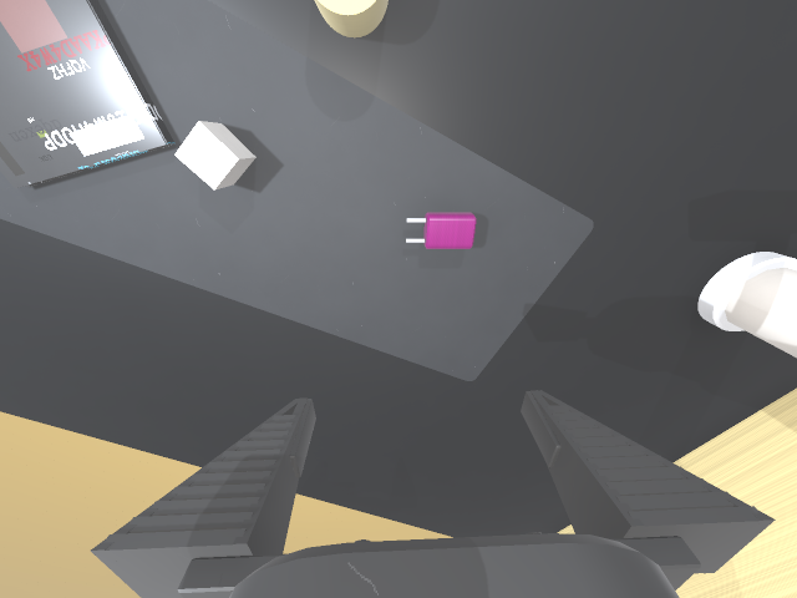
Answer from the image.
Q: Please report the left/right offset of the block at (214, 155) from the gripper. Tell me briefly.
A: Estimate: 13.9 cm to the left.
Q: What's the fingertip-to-target distance if the target is the charger at (446, 231)? Answer in a sentence.
A: I'd put it at 17.8 cm.
Q: What's the move from fingertips to the spot at pixel (75, 70), per gripper axis? Answer in a sentence.
A: You'd move 23.2 cm to the left, 13.9 cm up and 18.2 cm forward.
Q: Determine the left-right offset of the spot at pixel (79, 15) from the fingertips. Answer in a sentence.
A: I'd say 21.4 cm to the left.
Q: Distance the end effector must still advance to draw level with the block at (214, 155)? Answer in a sentence.
A: That'd be 16.0 cm.
Q: Which way should I jog the tool to line it up with the spot at pixel (618, 177), left or right? Tell me briefly.
A: My answer: right.
